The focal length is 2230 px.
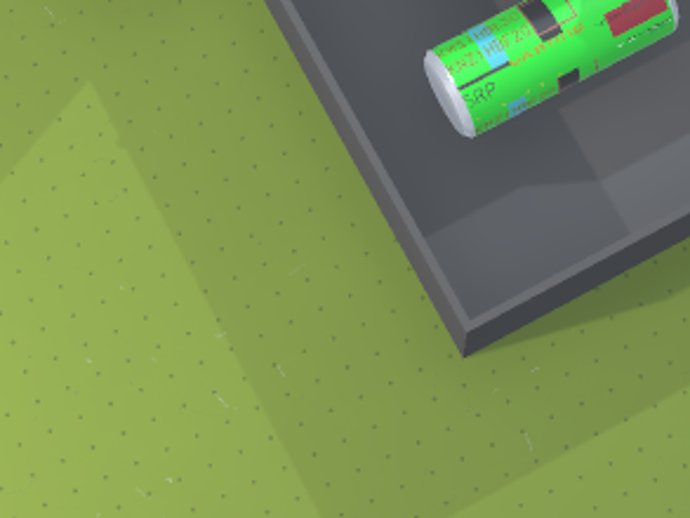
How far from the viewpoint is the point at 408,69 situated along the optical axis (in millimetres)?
1239

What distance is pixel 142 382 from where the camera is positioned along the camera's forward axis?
120.8cm

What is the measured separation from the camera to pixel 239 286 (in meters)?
1.218

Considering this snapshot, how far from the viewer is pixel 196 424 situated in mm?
1202
